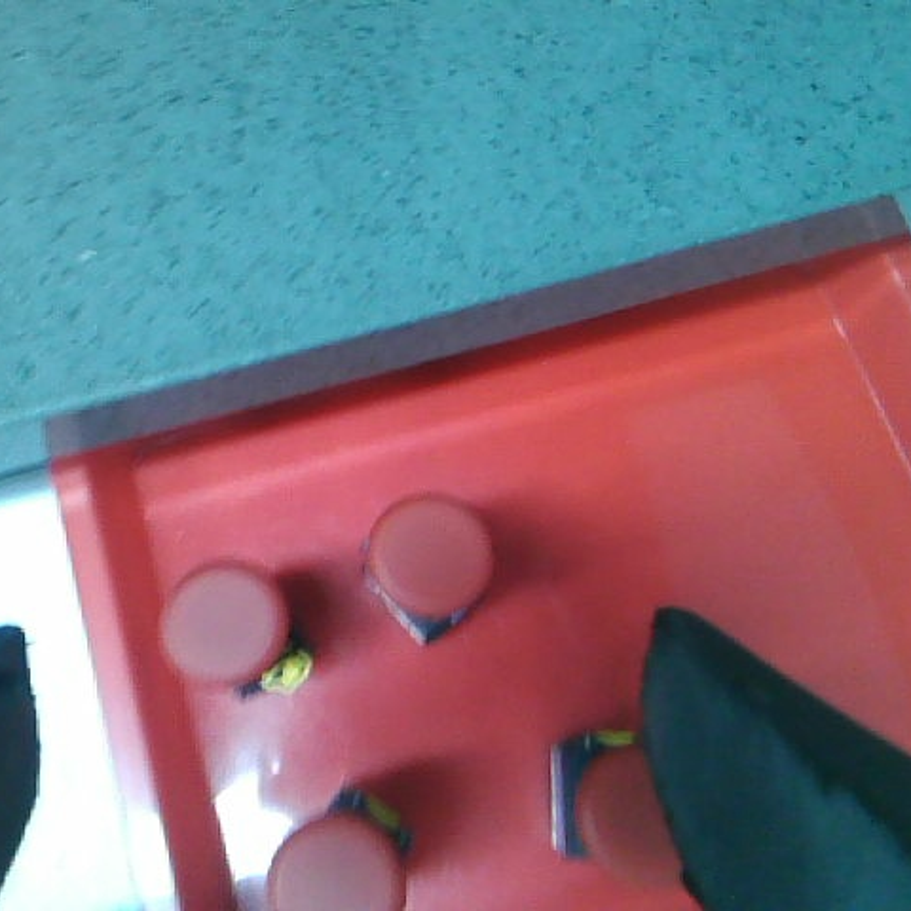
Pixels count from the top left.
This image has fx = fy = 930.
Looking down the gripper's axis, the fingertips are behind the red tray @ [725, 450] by 233 millimeters.
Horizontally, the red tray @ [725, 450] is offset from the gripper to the right.
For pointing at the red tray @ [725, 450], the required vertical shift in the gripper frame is down.
